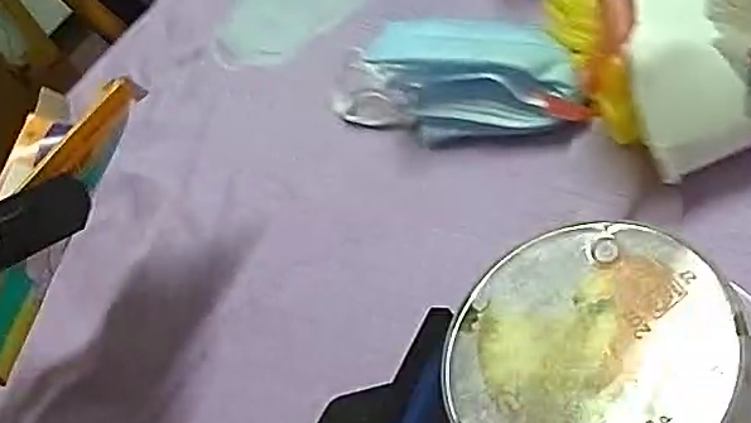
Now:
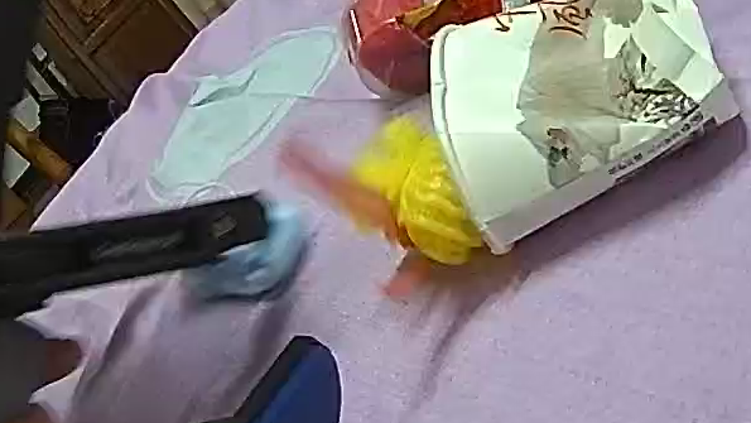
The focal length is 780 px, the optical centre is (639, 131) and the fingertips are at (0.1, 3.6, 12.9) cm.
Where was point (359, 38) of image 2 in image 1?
out of view
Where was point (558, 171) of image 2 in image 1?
out of view
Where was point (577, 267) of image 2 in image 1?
out of view
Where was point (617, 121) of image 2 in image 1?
out of view
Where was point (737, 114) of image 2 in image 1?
out of view
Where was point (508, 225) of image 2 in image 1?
[687, 154]
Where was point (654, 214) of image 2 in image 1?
out of view
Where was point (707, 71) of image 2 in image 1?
out of view
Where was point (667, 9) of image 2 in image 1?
out of view
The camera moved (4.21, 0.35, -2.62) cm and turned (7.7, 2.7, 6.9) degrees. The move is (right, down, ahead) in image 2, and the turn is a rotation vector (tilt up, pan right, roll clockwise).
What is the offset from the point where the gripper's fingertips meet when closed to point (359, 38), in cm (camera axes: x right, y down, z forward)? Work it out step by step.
Match in image 1: out of view, so can't triangulate
Depth by eye ≈ 32.4 cm
Right of the camera ≈ -12.3 cm
Down from the camera ≈ -4.1 cm
Offset = (right, down, depth) - fingertips = (-12.3, -4.1, 32.4) - (0.1, 3.6, 12.9) = (-12.4, -7.7, 19.5) cm
Is that point where the fingertips would close? no
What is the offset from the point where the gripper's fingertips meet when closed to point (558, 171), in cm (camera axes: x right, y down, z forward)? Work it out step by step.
Match in image 1: out of view, so can't triangulate
Depth by eye ≈ 21.8 cm
Right of the camera = (x - centre x) × depth / focal length = (558 - 639) × 21.8 / 780 = -2.3 cm
Down from the camera = (y - centre y) × depth / focal length = (171 - 131) × 21.8 / 780 = 1.1 cm
Offset = (right, down, depth) - fingertips = (-2.3, 1.1, 21.8) - (0.1, 3.6, 12.9) = (-2.4, -2.5, 8.9) cm
Is that point where the fingertips would close? no
